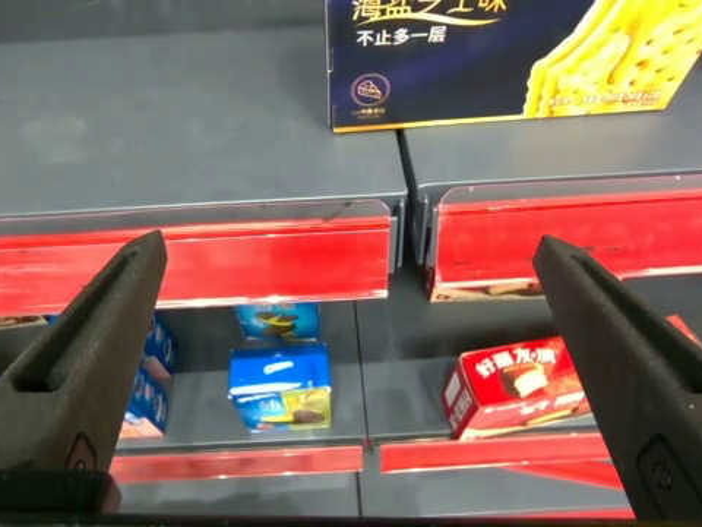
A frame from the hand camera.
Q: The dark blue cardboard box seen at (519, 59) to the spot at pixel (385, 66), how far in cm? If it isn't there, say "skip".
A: 5.7 centimetres
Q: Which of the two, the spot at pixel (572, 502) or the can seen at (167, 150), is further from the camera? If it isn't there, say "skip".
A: skip
